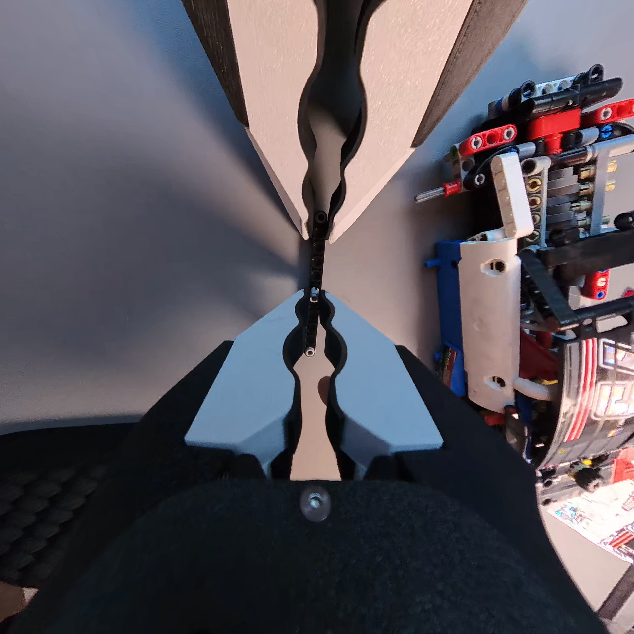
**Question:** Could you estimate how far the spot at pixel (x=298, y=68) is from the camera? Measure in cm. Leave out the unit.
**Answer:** 8.2

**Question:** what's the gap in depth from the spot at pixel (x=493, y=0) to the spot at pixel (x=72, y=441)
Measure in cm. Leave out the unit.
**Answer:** 10.1

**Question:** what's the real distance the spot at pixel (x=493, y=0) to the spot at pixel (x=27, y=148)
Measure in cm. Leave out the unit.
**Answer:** 19.8

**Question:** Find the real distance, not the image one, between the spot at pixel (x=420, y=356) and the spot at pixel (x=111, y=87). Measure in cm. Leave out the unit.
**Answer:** 22.9

